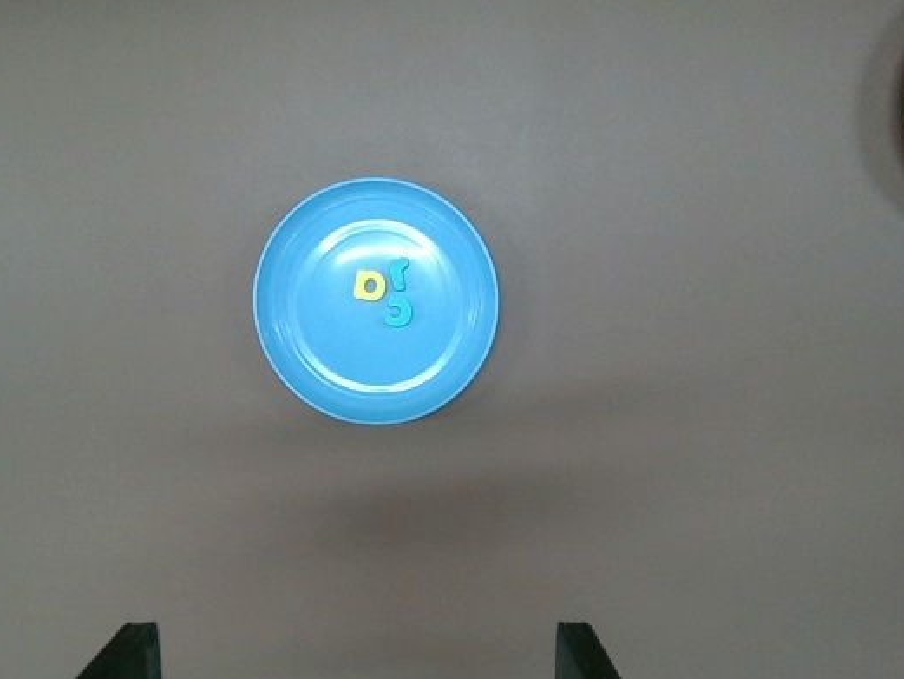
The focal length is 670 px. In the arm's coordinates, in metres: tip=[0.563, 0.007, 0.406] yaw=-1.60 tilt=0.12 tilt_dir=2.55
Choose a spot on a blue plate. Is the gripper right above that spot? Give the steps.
Blue plate: pixel (375, 283)
Spot straight below the gripper: (423, 362)
Gap right in the picture ≈ -0.039 m
Gap up in the picture ≈ 0.066 m
Picture right, in the arm's axes = (cos(yaw), sin(yaw)) = (cos(-1.60), sin(-1.60)) = (-0.029, -1.000)
Picture up, in the arm's axes = (-sin(yaw), cos(yaw)) = (1.000, -0.029)
Move = gap right × picture right + gap up × picture up = -0.039 × (-0.029, -1.000) + 0.066 × (1.000, -0.029) = (0.067, 0.037) m
Target = tip + move = (0.563, 0.007) + (0.067, 0.037) = (0.630, 0.044) m
Distance to move = √(0.067² + 0.037²) = 0.077 m
Lined up (within 0.02 m)? 0.077 ≥ 0.02, so no
